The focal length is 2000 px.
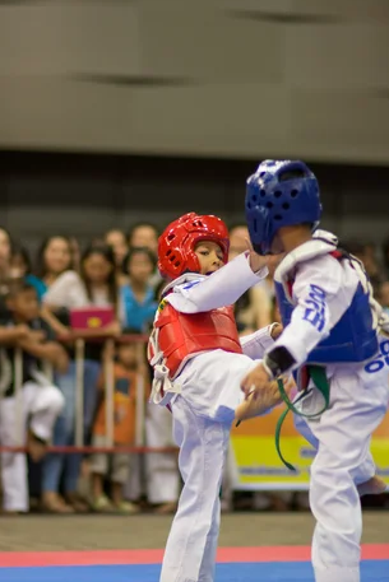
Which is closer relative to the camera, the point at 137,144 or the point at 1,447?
the point at 1,447

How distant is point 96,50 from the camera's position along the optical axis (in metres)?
21.7

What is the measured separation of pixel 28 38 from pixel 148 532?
10.1 meters

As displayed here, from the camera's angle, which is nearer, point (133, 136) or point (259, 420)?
point (259, 420)

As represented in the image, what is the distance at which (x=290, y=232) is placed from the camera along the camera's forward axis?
6.40m

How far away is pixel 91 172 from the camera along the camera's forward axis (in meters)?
23.0

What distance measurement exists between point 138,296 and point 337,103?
858cm

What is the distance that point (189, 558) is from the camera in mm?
7093

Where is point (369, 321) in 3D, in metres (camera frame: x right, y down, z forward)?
(0.55, 0.10, 6.32)

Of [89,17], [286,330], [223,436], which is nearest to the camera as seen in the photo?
[286,330]

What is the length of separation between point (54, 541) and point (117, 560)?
1411 millimetres

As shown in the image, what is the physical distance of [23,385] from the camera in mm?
14053

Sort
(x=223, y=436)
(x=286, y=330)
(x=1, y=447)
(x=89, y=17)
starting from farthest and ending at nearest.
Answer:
(x=89, y=17), (x=1, y=447), (x=223, y=436), (x=286, y=330)

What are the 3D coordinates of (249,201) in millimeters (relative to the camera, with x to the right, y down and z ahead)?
(175, -286, 6400)

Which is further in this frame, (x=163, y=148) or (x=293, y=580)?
(x=163, y=148)

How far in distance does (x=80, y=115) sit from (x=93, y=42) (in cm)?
80

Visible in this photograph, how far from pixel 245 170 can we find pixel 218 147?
947 millimetres

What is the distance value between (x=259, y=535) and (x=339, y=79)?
1143 cm

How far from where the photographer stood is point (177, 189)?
23.5 m

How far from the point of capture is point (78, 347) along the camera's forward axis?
1437cm

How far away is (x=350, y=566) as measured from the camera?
19.5 feet

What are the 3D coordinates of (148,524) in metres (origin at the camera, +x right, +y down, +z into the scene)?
(-0.30, 1.53, 13.13)

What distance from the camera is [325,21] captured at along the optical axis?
22692mm
